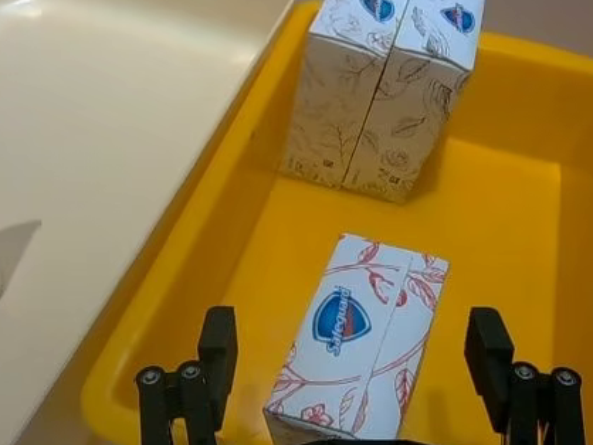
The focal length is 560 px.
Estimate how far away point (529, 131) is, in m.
0.318
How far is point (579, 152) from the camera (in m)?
0.306
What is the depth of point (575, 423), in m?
0.135
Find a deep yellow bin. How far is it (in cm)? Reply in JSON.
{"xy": [525, 199], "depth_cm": 31.7}
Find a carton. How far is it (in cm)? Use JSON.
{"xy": [427, 71], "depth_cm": 23.4}
